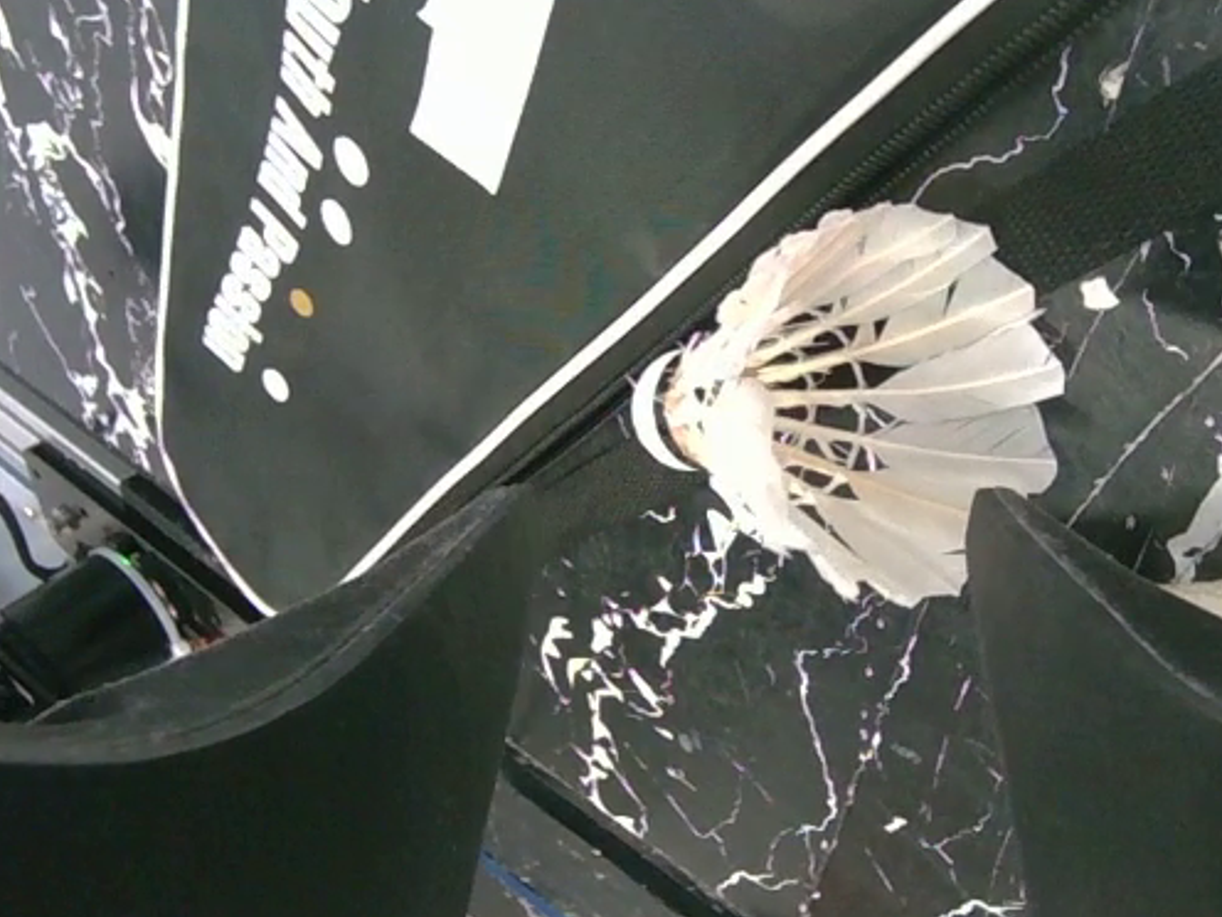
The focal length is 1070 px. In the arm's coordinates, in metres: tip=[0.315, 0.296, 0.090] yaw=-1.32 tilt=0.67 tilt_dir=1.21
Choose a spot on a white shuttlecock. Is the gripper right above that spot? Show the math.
White shuttlecock: at (851, 400)
Spot straight below the gripper: (937, 345)
Error right in the picture ~ -0.012 m
Error up in the picture ~ -0.010 m
Picture right, in the arm's axes = (cos(yaw), sin(yaw)) = (cos(-1.32), sin(-1.32)) = (0.248, -0.969)
Picture up, in the arm's axes = (-sin(yaw), cos(yaw)) = (0.969, 0.248)
Move = error right * picture right + error up * picture up = -0.012 * (0.248, -0.969) + (-0.010) * (0.969, 0.248) = (-0.013, 0.009) m
Goal = tip + move = (0.315, 0.296) + (-0.013, 0.009) = (0.302, 0.305) m
Distance to move = sqrt((-0.013)**2 + 0.009**2) = 0.016 m
Lined up (within 0.02 m)? 0.016 < 0.02, so yes
